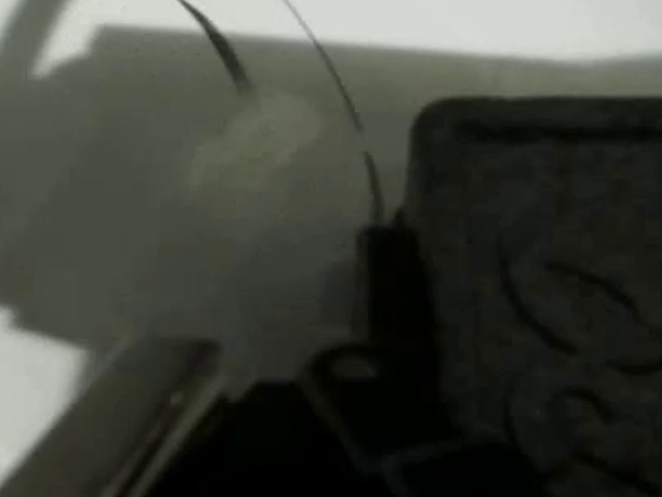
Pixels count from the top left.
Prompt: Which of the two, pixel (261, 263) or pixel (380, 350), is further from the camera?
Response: pixel (261, 263)

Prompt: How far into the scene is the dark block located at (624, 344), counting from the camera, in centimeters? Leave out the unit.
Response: 14.1

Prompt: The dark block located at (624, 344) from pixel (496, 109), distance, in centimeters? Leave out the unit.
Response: 3.7

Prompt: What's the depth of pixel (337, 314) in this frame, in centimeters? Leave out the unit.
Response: 17.5

